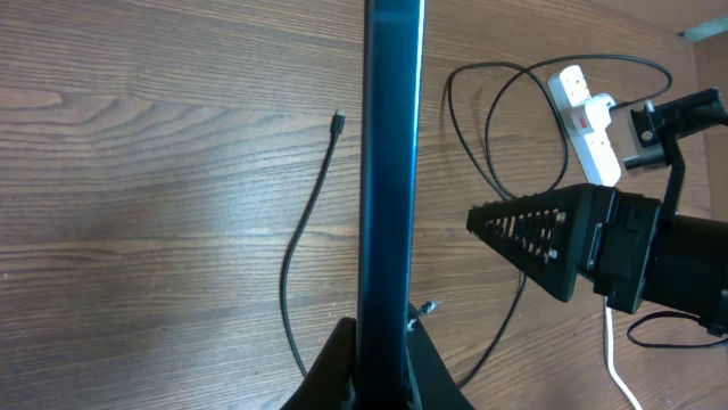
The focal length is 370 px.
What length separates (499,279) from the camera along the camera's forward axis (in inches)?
20.10

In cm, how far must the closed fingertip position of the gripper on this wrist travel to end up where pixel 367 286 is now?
3.2

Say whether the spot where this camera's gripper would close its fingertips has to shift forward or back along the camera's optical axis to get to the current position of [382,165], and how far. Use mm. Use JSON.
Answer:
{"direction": "back", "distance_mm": 31}

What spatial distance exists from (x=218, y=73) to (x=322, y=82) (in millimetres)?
108

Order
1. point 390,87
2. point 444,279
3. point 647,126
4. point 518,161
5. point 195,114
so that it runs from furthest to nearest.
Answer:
point 518,161 > point 444,279 > point 195,114 > point 647,126 > point 390,87

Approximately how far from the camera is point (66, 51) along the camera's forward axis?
308 mm

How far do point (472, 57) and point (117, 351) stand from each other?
53.1 centimetres

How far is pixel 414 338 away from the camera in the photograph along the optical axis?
0.253ft

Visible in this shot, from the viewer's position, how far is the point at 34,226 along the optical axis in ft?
0.953

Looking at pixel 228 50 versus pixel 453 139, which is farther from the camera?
pixel 453 139

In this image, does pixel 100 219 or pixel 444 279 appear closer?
pixel 100 219

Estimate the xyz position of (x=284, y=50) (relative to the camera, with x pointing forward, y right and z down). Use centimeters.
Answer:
(39.5, -8.6, -16.6)

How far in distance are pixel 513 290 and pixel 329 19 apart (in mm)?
428

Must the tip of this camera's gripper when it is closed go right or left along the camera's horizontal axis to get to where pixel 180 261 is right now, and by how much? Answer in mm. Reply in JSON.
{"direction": "left", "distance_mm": 167}

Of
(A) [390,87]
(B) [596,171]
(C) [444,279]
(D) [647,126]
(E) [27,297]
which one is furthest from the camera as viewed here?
(B) [596,171]

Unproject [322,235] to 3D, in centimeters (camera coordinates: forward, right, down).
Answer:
(39.8, -4.6, 3.2)

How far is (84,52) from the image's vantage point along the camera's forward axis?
0.314 metres

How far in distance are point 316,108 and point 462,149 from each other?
20.7 centimetres

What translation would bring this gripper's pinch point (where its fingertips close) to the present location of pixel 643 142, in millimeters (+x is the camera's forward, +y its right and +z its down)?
(129, 171, -72)

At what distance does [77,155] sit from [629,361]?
82.8cm

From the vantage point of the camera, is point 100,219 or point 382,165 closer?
point 382,165

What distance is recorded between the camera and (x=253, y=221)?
0.367 m

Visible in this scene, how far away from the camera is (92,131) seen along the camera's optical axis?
312 millimetres

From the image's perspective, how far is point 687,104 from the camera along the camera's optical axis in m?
0.215

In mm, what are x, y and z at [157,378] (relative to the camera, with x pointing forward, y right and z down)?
(321, -182, 151)

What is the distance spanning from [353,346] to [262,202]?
1.037ft

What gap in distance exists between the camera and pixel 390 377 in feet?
0.233
